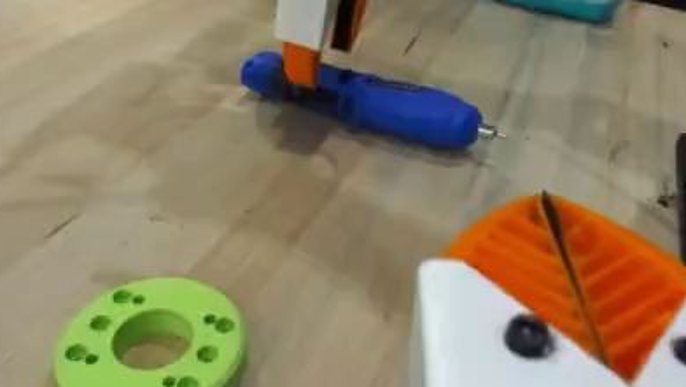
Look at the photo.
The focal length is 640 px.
Query: Okay, how far behind pixel (74, 182) does pixel (520, 77) sit?
Result: 19.4 centimeters.
Query: Pixel (415, 204) or pixel (515, 56): which one is nearer the camera?
Result: Pixel (415, 204).
Query: Determine the distance from pixel (655, 109) to pixel (515, 56).
Result: 15.6 centimeters.
Query: Please give distance of pixel (520, 77) from pixel (219, 379).
Result: 46.3 centimeters.
Query: How far does the camera sit from pixel (219, 379)?
Result: 30.7 centimeters.
Query: Let me check the distance from pixel (415, 204) to pixel (205, 372).
Result: 20.4 centimeters.
Query: For this image, determine the depth of pixel (655, 109).
Result: 61.1 centimeters.
